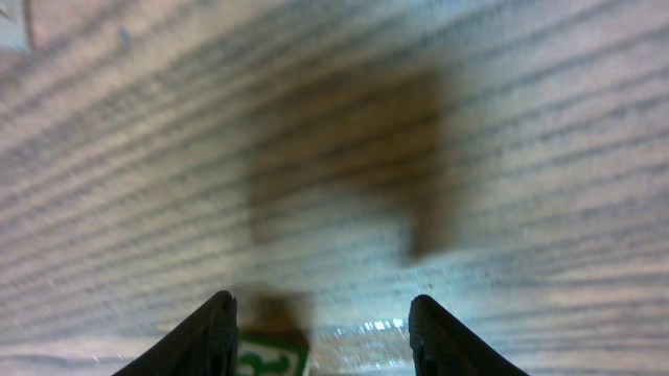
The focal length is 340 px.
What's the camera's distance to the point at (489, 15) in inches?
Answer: Approximately 3.3 in.
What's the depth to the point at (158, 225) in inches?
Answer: About 4.6 in.
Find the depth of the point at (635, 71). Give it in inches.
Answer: That's 3.3 in.
